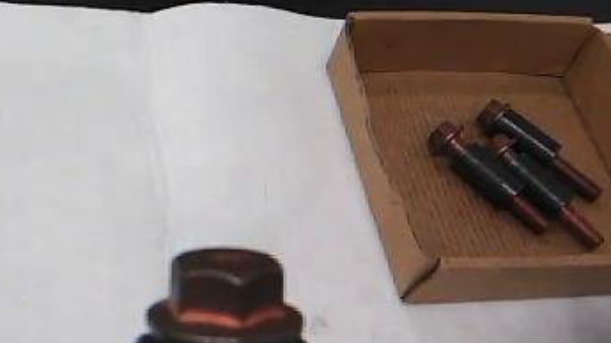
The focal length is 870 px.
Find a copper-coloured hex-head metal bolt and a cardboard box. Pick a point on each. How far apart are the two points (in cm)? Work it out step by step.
Copper-coloured hex-head metal bolt: pixel (498, 119), depth ≈ 47.3 cm
Cardboard box: pixel (404, 69), depth ≈ 49.9 cm
Gap in the image plane ≈ 5.3 cm
Depth gap = 49.9 − 47.3 = 2.6 cm
Straight-line distance = √(gap in the image plane² + depth gap²) = √(5.3² + 2.6²) = 5.9 cm
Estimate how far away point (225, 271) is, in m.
0.106
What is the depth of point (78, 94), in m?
0.440
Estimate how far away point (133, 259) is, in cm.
39.0
